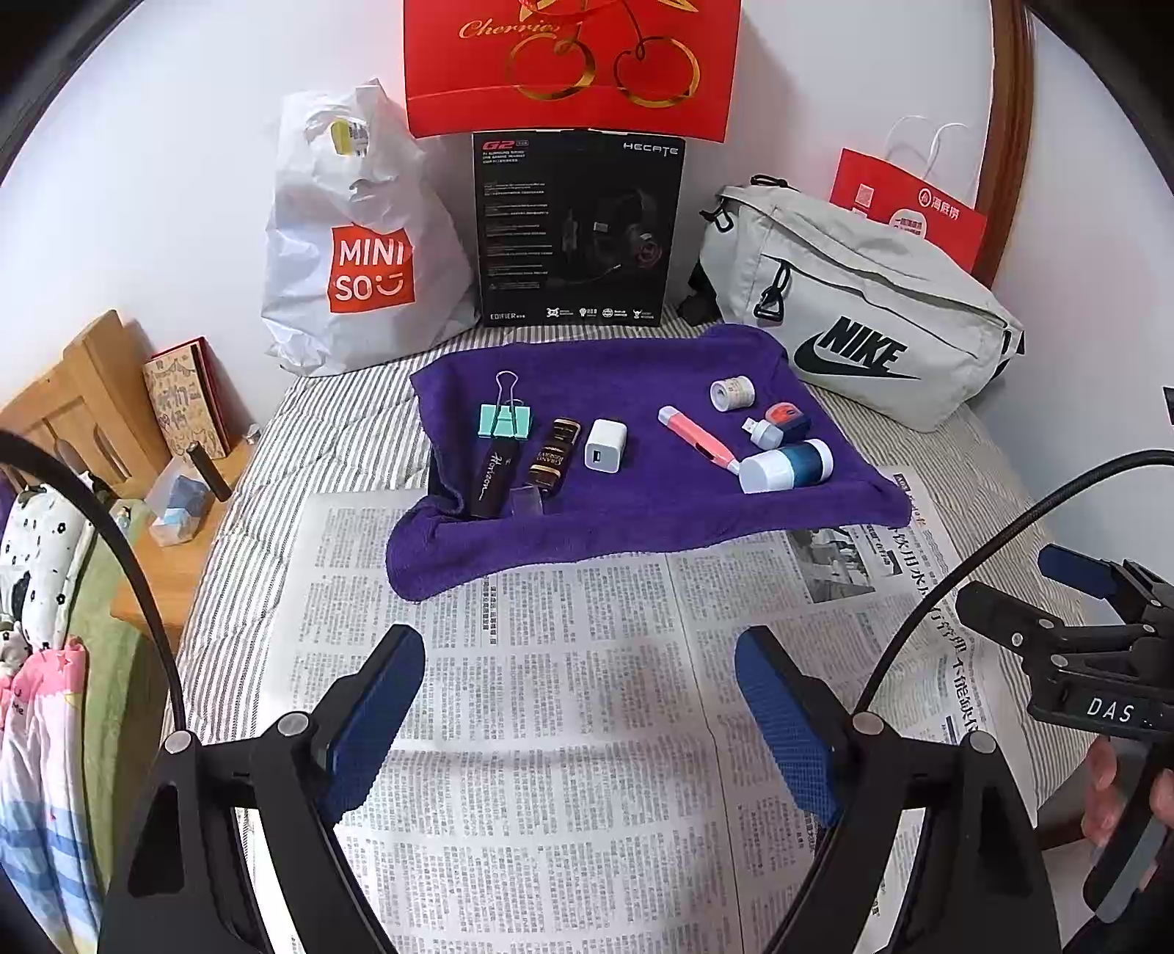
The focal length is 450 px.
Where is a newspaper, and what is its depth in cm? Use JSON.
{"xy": [580, 787], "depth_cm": 20.1}
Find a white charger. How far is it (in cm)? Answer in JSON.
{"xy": [609, 435], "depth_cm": 33.1}
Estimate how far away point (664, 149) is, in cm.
33.7
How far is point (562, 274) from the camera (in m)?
0.448
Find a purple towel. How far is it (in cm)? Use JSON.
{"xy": [706, 508], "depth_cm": 28.3}
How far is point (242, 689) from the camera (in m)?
0.218
